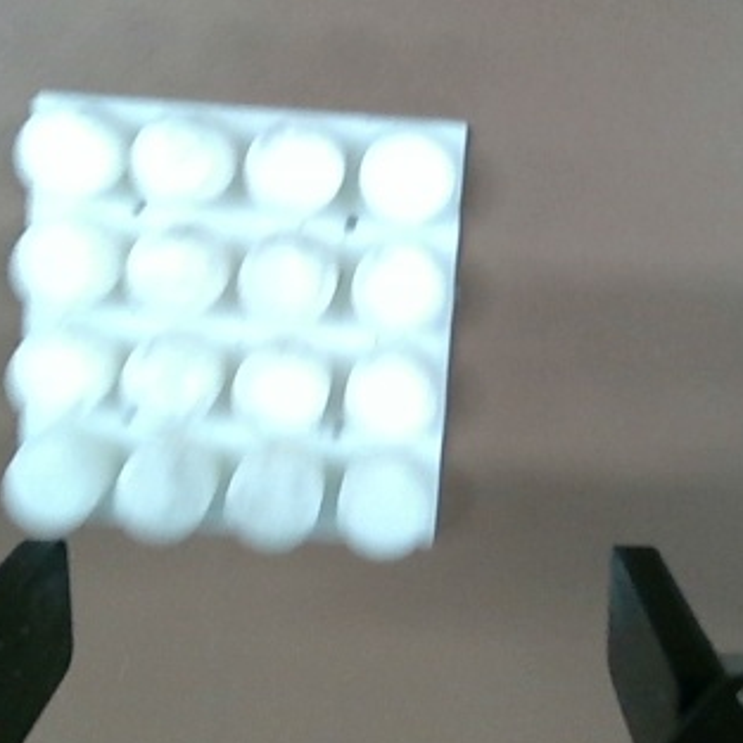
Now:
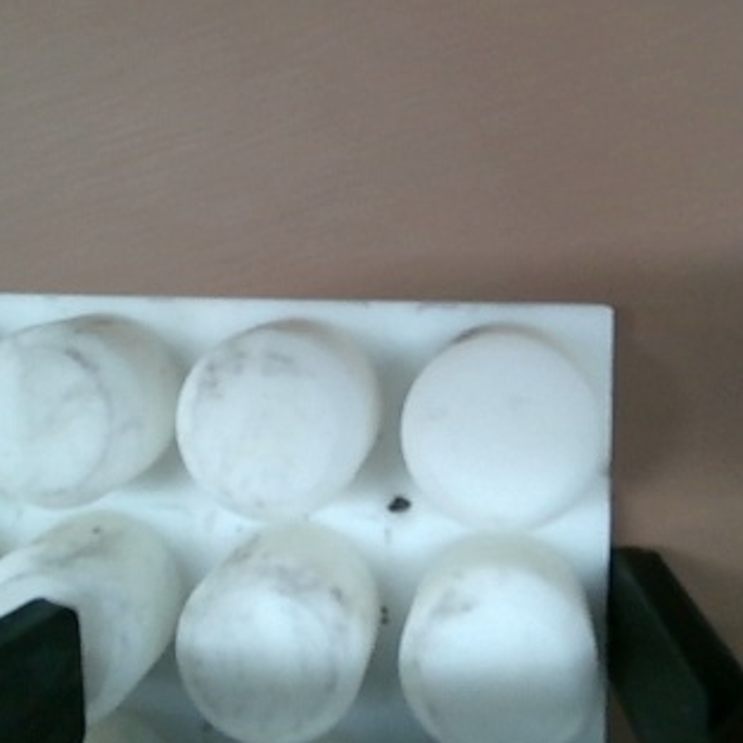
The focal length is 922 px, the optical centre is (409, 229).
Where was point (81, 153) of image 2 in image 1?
out of view
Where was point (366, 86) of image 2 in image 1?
out of view
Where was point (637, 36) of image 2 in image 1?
[87, 43]
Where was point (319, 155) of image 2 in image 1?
out of view
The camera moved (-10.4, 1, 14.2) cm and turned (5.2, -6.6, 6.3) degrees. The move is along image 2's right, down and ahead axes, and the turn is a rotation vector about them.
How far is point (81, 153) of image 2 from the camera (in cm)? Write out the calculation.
Same point in image 1: out of view, so can't triangulate
Depth by eye ~ 15.7 cm
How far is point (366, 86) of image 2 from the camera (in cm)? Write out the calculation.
Same point in image 1: out of view, so can't triangulate
Depth by eye ~ 15.1 cm
